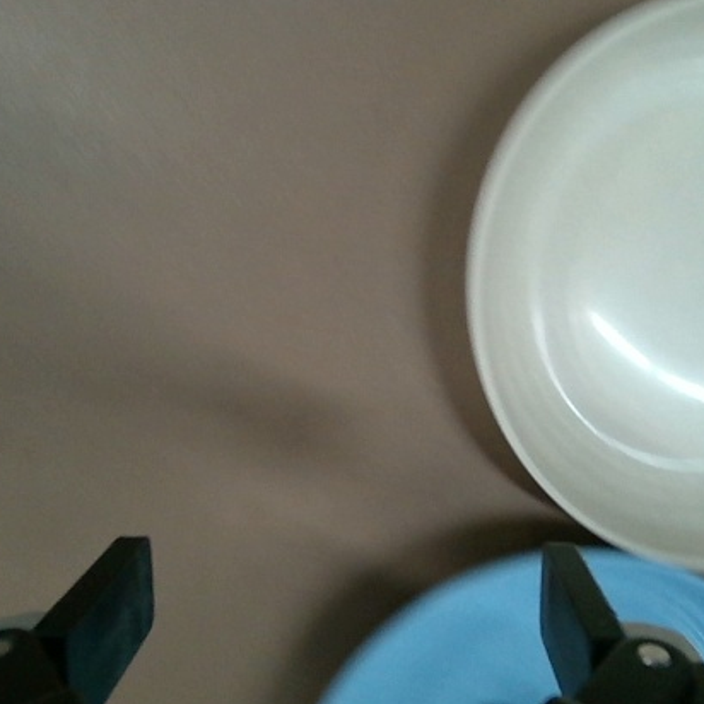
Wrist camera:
1. Taking x to grow rightward, would the offset dx = x_centre - x_object for the blue plate seen at <458, 662> be positive or negative?
(A) negative (B) positive
A
2. Would a small pan to the right move the cream plate seen at <701, 246> closer to the edge of the picture?
(A) no (B) yes
A
